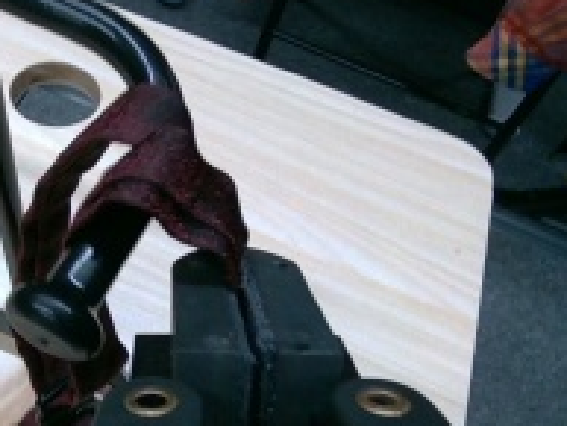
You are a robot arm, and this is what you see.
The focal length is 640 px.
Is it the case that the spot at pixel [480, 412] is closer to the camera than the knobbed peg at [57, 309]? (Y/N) N
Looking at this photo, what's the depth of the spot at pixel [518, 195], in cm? 126.8
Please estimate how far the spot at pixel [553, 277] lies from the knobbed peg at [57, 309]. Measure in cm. 127.5
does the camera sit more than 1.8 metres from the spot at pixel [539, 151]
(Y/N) N
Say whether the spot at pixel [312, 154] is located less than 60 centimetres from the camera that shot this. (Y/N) Y
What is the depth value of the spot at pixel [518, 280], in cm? 120.5
